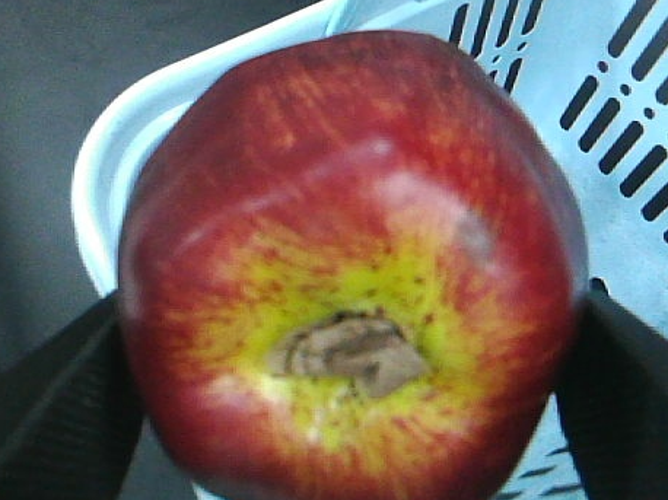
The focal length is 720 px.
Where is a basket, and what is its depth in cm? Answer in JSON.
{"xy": [658, 56], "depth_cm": 35.0}
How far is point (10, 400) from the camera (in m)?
0.082
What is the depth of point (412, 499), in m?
0.095
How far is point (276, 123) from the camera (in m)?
0.097
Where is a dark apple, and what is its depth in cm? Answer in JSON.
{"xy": [353, 248], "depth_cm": 9.0}
